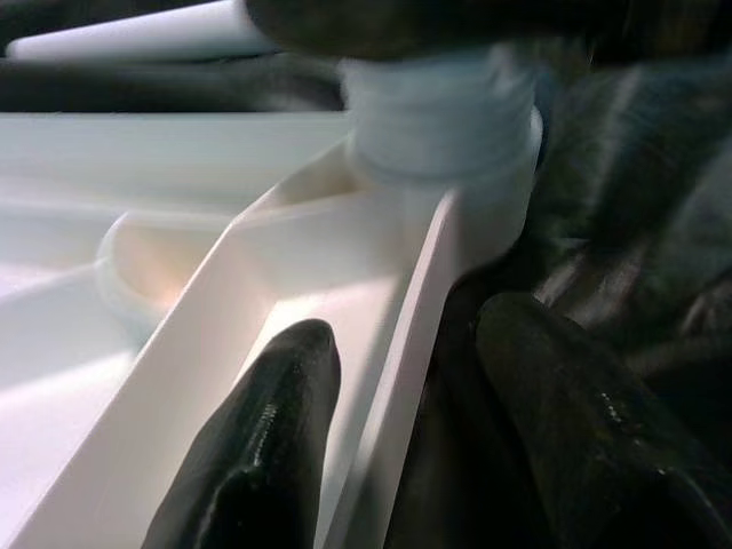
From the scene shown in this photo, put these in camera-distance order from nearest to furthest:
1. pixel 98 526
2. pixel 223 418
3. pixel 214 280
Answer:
pixel 223 418 → pixel 98 526 → pixel 214 280

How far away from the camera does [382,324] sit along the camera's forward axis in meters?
0.132

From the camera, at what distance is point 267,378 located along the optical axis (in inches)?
2.85

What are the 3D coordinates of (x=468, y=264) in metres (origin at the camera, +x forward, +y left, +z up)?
(0.135, -0.028, 0.003)

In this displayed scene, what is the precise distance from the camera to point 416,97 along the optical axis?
0.106m

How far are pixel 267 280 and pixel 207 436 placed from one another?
83 mm

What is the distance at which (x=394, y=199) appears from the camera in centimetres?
12.8

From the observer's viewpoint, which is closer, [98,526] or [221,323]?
[98,526]

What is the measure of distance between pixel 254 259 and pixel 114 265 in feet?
0.127

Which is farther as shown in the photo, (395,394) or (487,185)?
(487,185)

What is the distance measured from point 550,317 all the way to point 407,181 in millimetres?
57

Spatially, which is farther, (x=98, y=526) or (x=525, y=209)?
(x=525, y=209)

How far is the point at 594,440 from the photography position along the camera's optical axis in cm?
6.1

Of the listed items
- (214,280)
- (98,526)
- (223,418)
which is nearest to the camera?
(223,418)

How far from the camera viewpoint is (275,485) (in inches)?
2.37

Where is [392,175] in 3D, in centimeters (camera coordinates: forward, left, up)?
(12.6, -0.6, 2.7)

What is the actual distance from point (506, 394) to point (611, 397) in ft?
0.092

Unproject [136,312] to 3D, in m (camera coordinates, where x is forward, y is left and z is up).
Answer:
(0.127, 0.066, -0.010)

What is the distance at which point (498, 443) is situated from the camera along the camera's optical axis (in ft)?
0.310

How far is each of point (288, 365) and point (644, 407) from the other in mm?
53

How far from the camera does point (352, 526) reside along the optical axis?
2.78 inches

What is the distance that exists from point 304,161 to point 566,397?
120 mm

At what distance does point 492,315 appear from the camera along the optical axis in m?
0.098
